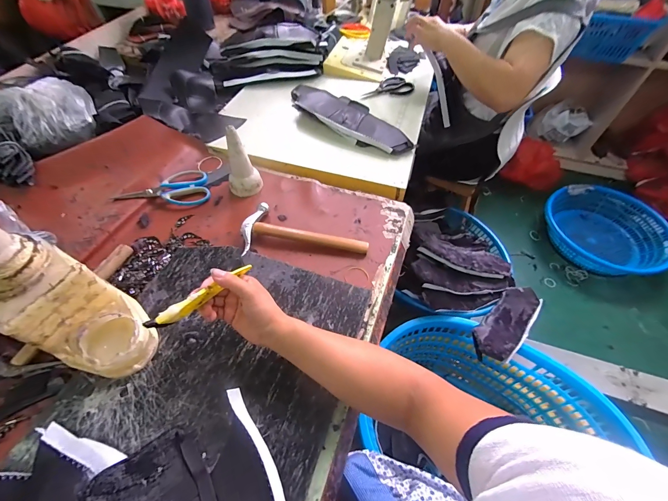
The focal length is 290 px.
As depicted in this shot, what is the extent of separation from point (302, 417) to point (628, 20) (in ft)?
6.283

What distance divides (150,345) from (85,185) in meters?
0.447

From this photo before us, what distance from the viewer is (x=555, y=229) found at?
4.579 ft

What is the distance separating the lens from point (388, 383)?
355 millimetres

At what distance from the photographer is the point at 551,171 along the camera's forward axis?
1.620 metres

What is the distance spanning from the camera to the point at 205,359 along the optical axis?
424 mm

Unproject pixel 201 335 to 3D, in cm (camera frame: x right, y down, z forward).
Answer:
(-20.1, 12.8, 44.4)

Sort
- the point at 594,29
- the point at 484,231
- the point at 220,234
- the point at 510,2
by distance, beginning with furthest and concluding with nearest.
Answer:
the point at 594,29
the point at 484,231
the point at 510,2
the point at 220,234

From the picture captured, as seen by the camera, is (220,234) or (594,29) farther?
(594,29)

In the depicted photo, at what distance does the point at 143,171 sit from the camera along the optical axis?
658 mm

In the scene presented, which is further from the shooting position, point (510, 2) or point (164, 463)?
point (510, 2)

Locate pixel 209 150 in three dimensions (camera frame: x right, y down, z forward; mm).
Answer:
(-306, -246, 721)

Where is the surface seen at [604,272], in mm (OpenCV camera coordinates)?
(1224, 99, 1326)

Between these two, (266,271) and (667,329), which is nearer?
(266,271)

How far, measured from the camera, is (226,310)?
414mm

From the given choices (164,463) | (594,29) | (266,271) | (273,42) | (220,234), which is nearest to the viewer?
(164,463)

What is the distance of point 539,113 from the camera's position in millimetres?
1771

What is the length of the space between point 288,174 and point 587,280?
1.488m

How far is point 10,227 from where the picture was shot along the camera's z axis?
496mm

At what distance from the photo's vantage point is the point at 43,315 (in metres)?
0.354

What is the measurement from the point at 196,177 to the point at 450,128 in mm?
762

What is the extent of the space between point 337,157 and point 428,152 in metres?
0.466

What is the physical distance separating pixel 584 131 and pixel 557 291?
1.101m
